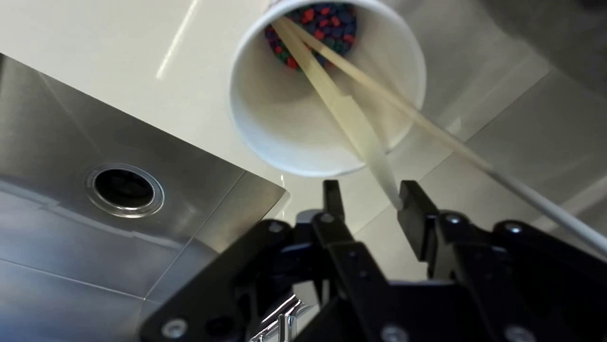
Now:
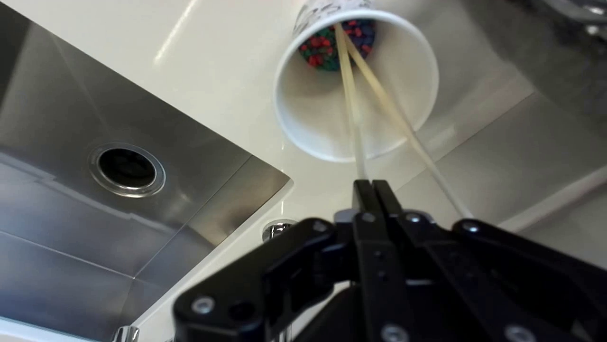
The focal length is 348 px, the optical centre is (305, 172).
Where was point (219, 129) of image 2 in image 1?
[201, 143]
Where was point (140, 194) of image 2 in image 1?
[140, 214]
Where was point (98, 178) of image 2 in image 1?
[96, 201]
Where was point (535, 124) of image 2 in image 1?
[555, 108]
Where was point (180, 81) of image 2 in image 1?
[150, 96]
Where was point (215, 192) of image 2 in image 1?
[217, 205]
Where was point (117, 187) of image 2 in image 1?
[116, 208]
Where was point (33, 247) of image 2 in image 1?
[42, 273]
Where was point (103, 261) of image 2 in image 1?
[113, 282]
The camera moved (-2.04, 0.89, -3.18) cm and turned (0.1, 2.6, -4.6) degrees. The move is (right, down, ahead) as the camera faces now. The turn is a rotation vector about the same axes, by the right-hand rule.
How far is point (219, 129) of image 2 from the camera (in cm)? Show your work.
Match in image 1: (201, 143)
Lens distortion: small
Corrected for the turn = (201, 143) rotated by (-0.1, -2.6, 4.6) degrees = (186, 134)
Shift in x = 186 - 219 = -33 px
Pixels from centre = 186 - 305 = -119 px
Depth = (focal length * move right - pixels from centre * move ahead) / shift = (348 * (-2.04) - (-119) * (-3.18)) / (-33) = (-709.92 - 378.42) / (-33) = -1088.34 / (-33) = 33.0 cm
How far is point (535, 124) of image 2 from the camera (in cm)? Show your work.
Match in image 1: (555, 108)
Lens distortion: small
Corrected for the turn = (555, 108) rotated by (-0.1, -2.6, 4.6) degrees = (536, 130)
Shift in y = 130 - 124 = 6 px, too small to triangulate
Depth by eye: about 29.6 cm
